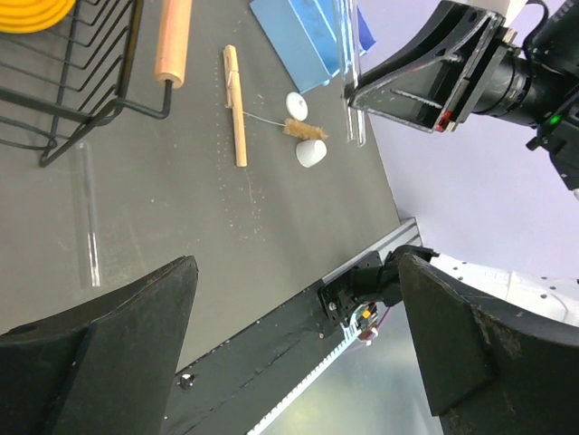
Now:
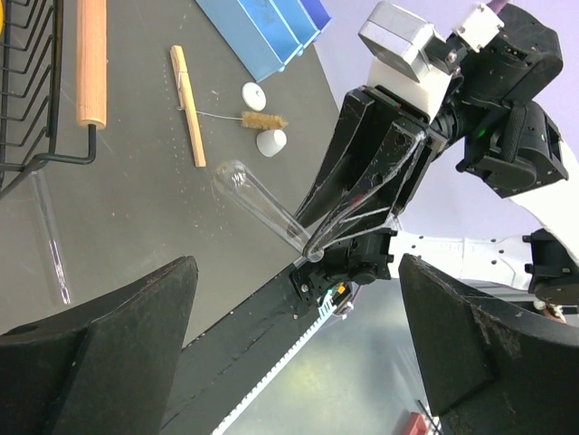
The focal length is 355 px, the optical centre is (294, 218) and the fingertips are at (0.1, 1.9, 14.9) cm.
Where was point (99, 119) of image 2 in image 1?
[179, 74]
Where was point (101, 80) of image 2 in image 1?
[184, 37]
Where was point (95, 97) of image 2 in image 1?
[177, 52]
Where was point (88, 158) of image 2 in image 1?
[162, 112]
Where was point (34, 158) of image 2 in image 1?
[108, 104]
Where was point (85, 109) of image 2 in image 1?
[166, 62]
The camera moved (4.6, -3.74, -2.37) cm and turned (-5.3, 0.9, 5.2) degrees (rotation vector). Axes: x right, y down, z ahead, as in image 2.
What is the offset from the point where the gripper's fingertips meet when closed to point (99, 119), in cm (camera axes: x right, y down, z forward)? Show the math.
Same point in image 1: (179, 74)
Lens distortion: small
Corrected for the turn = (179, 74) rotated by (5.3, -0.9, -5.2) degrees = (153, 45)
Parallax in y = 45 - 119 = -74 px
Pixels from centre = 45 - 218 = -173 px
Depth = (focal length * move down - pixels from centre * move ahead) / parallax = (355 * (-3.74) - (-173) * (-2.37)) / (-74) = (-1327.7 - 410.01) / (-74) = -1737.71 / (-74) = 23.5 cm
Right of the camera = (x - centre x) * depth / focal length = (99 - 294) * 23.5 / 355 = -12.9 cm
Down from the camera = (y - centre y) * depth / focal length = (119 - 218) * 23.5 / 355 = -6.6 cm
Offset = (right, down, depth) - fingertips = (-12.9, -6.6, 23.5) - (0.1, 1.9, 14.9) = (-13.0, -8.5, 8.6) cm
Between the fingers? no
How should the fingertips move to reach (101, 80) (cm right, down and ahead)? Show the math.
Same point in image 1: (184, 37)
Lens distortion: small
Corrected for the turn = (184, 37) rotated by (5.3, -0.9, -5.2) degrees = (153, 4)
Parallax in y = 4 - 80 = -76 px
Pixels from centre = 4 - 218 = -214 px
Depth = (focal length * move down - pixels from centre * move ahead) / parallax = (355 * (-3.74) - (-214) * (-2.37)) / (-76) = (-1327.7 - 507.18) / (-76) = -1834.88 / (-76) = 24.1 cm
Right of the camera ≈ -13.2 cm
Down from the camera ≈ -9.5 cm
Offset = (right, down, depth) - fingertips = (-13.2, -9.5, 24.1) - (0.1, 1.9, 14.9) = (-13.3, -11.4, 9.2) cm
Between the fingers? no
